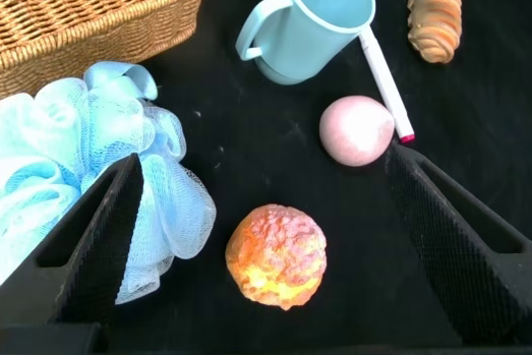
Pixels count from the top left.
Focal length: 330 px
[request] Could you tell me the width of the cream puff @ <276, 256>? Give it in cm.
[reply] 7.3
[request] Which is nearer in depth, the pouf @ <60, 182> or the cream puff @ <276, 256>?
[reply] pouf
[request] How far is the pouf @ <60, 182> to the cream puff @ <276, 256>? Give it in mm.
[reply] 141
